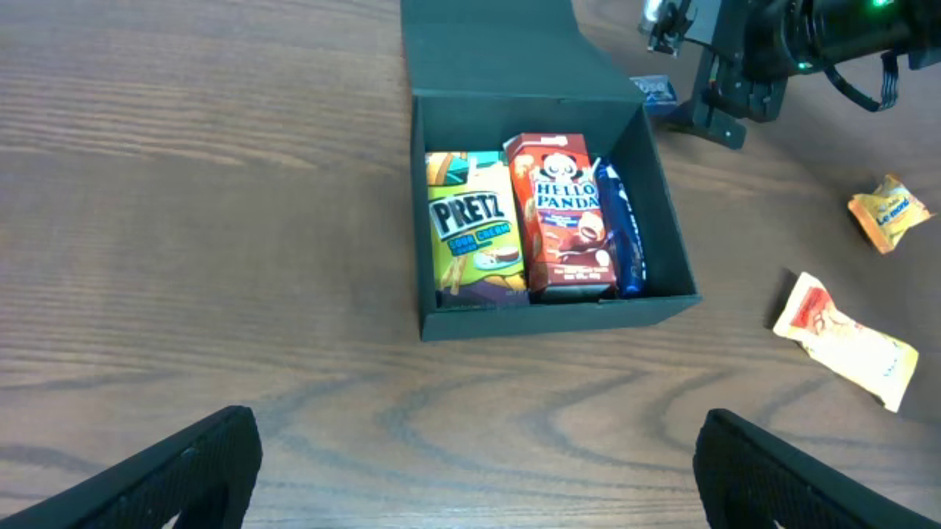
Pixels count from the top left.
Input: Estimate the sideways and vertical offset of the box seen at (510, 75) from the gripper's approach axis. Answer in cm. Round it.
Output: Shift 3 cm to the right and 4 cm up.
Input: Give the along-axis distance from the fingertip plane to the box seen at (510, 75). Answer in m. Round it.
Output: 0.37 m more.
